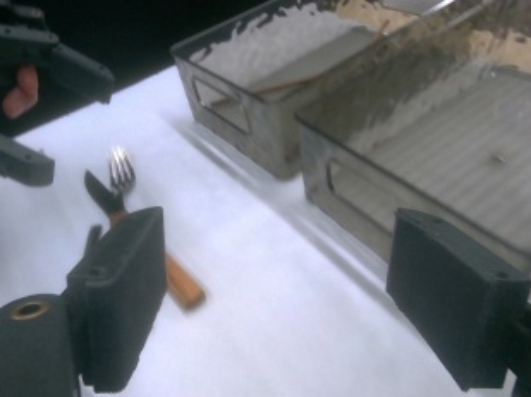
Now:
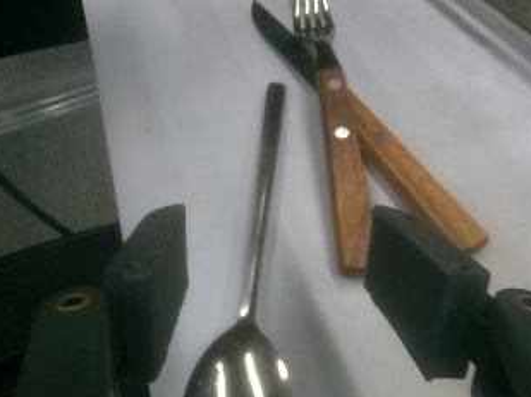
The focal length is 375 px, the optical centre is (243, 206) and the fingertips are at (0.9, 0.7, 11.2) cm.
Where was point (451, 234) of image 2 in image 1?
[179, 294]
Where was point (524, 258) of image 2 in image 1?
[229, 298]
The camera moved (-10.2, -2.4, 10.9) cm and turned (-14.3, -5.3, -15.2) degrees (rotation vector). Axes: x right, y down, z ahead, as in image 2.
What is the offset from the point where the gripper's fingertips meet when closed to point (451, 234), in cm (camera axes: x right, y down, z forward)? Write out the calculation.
Same point in image 1: (179, 294)
Lens distortion: small
With the camera's turn undone = (179, 294) rotated by (14.3, 5.3, 15.2) degrees = (207, 185)
Parallax in x = 207 - 451 = -244 px
Pixels from centre = 207 - 243 = -36 px
Depth = (focal length * move right - pixels from centre * move ahead) / parallax = (375 * (-10.2) - (-36) * 10.9) / (-244) = (-3825 - (-392.4)) / (-244) = -3432.6 / (-244) = 14.1 cm
Right of the camera = (x - centre x) * depth / focal length = (451 - 243) * 14.1 / 375 = 7.8 cm
Down from the camera = (y - centre y) * depth / focal length = (234 - 206) * 14.1 / 375 = 1.1 cm
Offset = (right, down, depth) - fingertips = (7.8, 1.1, 14.1) - (0.9, 0.7, 11.2) = (6.9, 0.4, 2.9) cm
Is that point where the fingertips would close? no
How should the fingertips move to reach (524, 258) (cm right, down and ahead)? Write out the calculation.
Same point in image 1: (229, 298)
Lens distortion: small
With the camera's turn undone = (229, 298) rotated by (14.3, 5.3, 15.2) degrees = (253, 201)
Parallax in x = 253 - 524 = -271 px
Pixels from centre = 253 - 243 = 10 px
Depth = (focal length * move right - pixels from centre * move ahead) / parallax = (375 * (-10.2) - 10 * 10.9) / (-271) = (-3825 - 109) / (-271) = -3934 / (-271) = 14.5 cm
Right of the camera = (x - centre x) * depth / focal length = (524 - 243) * 14.5 / 375 = 10.9 cm
Down from the camera = (y - centre y) * depth / focal length = (258 - 206) * 14.5 / 375 = 2.0 cm
Offset = (right, down, depth) - fingertips = (10.9, 2.0, 14.5) - (0.9, 0.7, 11.2) = (10.0, 1.3, 3.3) cm
Is that point where the fingertips would close? no
